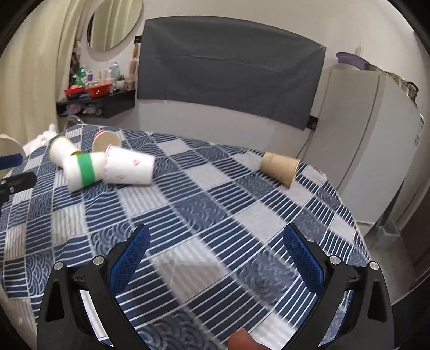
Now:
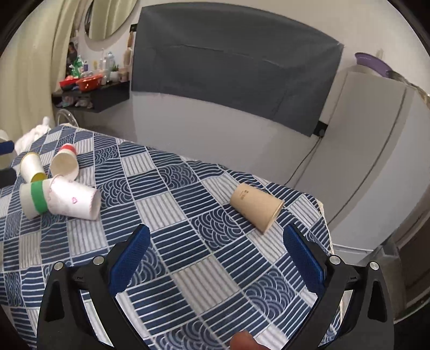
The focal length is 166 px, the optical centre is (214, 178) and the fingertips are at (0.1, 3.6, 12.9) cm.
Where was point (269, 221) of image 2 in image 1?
[292, 177]
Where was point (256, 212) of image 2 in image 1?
[283, 169]
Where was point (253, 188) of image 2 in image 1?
[276, 154]
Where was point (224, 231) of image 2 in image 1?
[261, 186]
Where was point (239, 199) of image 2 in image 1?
[268, 162]
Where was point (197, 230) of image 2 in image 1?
[241, 186]
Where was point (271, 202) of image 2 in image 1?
[292, 161]
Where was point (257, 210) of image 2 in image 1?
[283, 168]
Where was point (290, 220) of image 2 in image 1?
[304, 180]
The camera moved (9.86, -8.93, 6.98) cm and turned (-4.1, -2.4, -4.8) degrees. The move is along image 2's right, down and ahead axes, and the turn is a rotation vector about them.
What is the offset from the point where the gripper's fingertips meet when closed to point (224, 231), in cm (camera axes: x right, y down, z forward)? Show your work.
Same point in image 1: (261, 186)
Lens distortion: small
Corrected for the turn = (261, 186) rotated by (4.1, 2.4, 4.8) degrees = (268, 178)
Disparity in y = 178 - 231 = -53 px
Pixels from centre = 178 - 178 = 0 px
Depth = (focal length * move down - pixels from centre * move ahead) / disparity = (166 * (-8.93) - 0 * 6.98) / (-53) = (-1482.38 - 0) / (-53) = -1482.38 / (-53) = 28.0 cm
Right of the camera ≈ 1.8 cm
Down from the camera ≈ 9.1 cm
From the fingertips = (right, down, depth) - fingertips = (1.8, 9.1, 28.0) - (0.1, 3.6, 12.9) = (1.7, 5.5, 15.1) cm
Between the fingers? no
